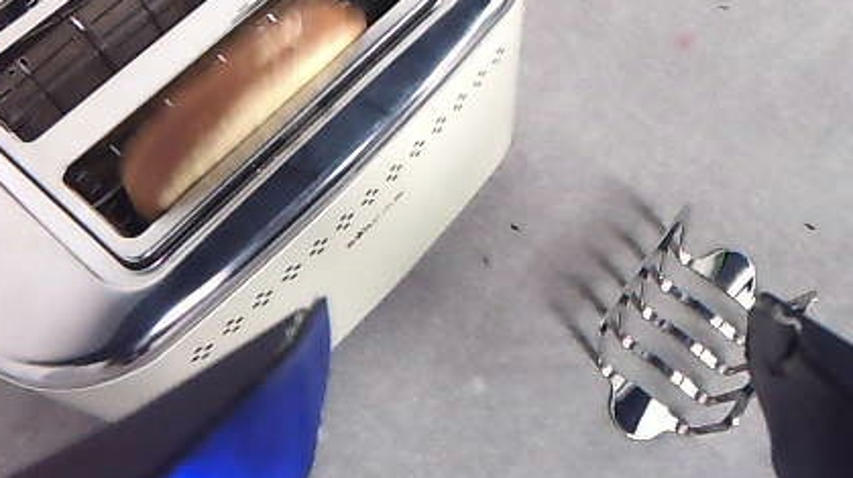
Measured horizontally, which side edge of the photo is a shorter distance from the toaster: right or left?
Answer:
left
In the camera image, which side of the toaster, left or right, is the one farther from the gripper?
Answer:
left
